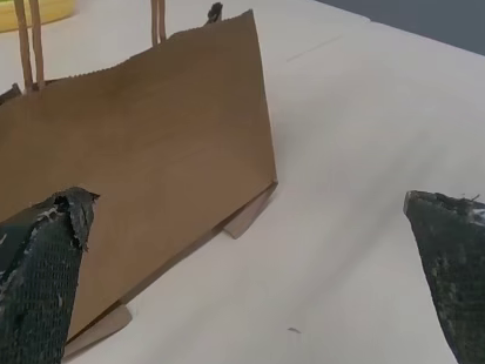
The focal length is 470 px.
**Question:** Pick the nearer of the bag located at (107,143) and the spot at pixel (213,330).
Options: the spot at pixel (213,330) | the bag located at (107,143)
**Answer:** the bag located at (107,143)

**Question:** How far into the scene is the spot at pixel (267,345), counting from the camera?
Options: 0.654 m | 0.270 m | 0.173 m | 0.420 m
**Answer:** 0.270 m

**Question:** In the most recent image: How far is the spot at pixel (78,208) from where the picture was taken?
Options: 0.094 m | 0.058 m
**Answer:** 0.094 m

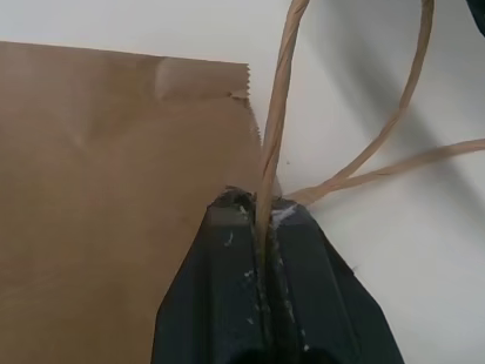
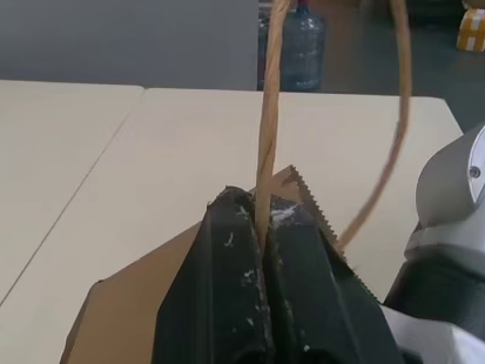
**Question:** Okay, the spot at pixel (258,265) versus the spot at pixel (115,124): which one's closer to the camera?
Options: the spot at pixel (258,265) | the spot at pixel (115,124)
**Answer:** the spot at pixel (258,265)

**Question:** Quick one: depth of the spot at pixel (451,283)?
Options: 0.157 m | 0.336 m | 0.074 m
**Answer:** 0.157 m

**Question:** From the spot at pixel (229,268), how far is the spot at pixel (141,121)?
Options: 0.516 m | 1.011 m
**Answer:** 0.516 m

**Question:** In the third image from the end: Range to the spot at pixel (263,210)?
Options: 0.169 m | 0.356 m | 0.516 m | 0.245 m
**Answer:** 0.356 m

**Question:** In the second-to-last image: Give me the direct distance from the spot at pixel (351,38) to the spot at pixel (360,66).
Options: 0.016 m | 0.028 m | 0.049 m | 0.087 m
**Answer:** 0.016 m

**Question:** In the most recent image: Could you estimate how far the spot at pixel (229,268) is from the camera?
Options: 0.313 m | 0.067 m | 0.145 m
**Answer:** 0.067 m

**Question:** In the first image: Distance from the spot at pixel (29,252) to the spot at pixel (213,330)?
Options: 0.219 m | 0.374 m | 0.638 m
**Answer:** 0.219 m

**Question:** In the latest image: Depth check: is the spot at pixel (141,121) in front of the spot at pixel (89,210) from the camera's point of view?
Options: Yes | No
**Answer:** No

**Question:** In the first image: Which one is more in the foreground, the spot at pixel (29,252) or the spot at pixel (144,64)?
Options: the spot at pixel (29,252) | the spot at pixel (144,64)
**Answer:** the spot at pixel (29,252)

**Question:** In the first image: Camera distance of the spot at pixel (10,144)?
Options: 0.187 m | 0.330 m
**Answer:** 0.187 m

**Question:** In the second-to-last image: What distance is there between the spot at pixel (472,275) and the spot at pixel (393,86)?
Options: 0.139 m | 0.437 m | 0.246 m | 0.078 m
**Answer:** 0.078 m

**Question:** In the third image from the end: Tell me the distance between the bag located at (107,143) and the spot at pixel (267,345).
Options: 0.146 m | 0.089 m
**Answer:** 0.146 m

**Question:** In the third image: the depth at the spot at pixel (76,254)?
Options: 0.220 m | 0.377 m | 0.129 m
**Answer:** 0.377 m

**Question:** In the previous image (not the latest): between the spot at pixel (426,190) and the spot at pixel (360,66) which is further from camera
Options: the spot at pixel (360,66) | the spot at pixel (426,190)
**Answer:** the spot at pixel (360,66)

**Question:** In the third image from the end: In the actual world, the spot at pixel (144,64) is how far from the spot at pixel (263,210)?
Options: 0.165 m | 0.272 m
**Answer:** 0.165 m

